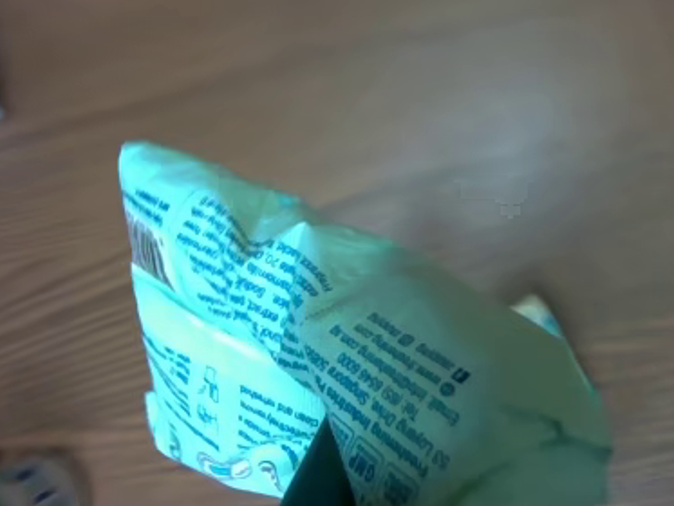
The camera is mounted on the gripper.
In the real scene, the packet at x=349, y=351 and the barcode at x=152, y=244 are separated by 2 in, point to point.
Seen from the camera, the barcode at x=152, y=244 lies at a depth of 5 in.
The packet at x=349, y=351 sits 3 in from the camera.
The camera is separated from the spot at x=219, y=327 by 4 in.
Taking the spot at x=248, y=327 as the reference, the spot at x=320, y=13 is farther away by 11 in.
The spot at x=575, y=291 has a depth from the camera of 13 in.
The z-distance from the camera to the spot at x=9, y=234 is 18 in.
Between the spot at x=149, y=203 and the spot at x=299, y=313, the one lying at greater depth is the spot at x=149, y=203.
